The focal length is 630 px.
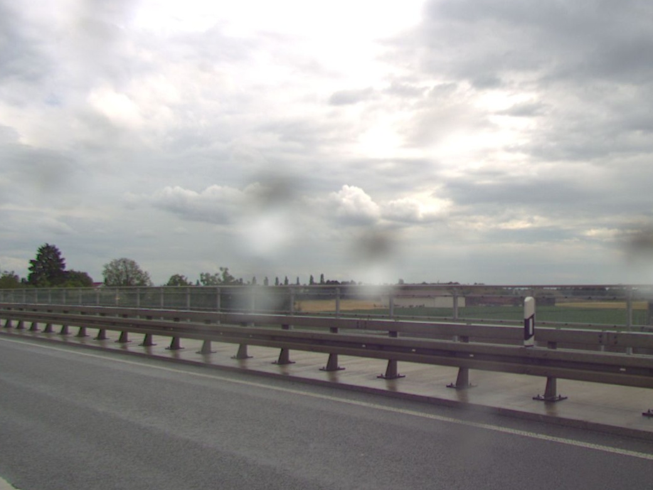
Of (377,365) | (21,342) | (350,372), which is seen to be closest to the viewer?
(350,372)

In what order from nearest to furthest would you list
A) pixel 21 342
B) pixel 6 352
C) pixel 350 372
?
pixel 350 372, pixel 6 352, pixel 21 342

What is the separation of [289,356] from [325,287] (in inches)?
169

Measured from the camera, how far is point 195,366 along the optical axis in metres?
11.7

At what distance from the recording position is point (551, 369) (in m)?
6.64

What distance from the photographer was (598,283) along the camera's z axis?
9.78 meters

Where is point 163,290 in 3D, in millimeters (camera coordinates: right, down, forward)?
(-5308, 1492, 21882)

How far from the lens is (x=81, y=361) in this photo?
43.3ft

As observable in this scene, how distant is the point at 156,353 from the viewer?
13.5 meters

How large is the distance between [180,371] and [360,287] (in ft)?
15.1

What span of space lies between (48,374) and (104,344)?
4795 millimetres

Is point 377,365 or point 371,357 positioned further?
point 377,365

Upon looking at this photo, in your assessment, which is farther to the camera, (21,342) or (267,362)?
(21,342)

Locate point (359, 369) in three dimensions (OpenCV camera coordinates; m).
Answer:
(0.55, 1.94, 9.96)

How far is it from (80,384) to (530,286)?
741cm

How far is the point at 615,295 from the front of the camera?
31.3ft

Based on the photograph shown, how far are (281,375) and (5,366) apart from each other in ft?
19.4

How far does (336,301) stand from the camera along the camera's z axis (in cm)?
1492

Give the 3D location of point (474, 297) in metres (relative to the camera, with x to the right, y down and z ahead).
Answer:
(2.86, 0.97, 11.77)

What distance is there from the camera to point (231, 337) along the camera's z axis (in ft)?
39.1

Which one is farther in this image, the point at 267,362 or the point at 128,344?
the point at 128,344

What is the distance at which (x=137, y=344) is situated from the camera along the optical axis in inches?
626

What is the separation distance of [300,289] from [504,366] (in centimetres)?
930
